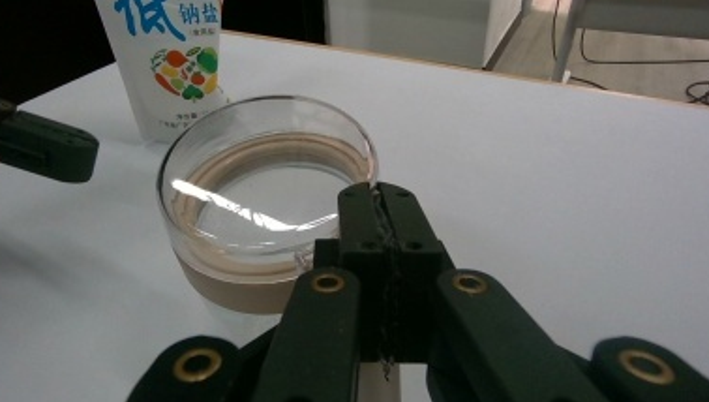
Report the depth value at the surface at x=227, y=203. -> Around 15.1 cm.
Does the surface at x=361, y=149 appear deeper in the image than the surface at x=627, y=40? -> Nope.
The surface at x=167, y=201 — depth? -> Around 13.3 cm.
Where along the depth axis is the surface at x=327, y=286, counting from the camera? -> Around 7.3 cm.
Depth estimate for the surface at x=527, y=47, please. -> Around 198.8 cm.
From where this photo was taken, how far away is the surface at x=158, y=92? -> Around 31.9 cm.
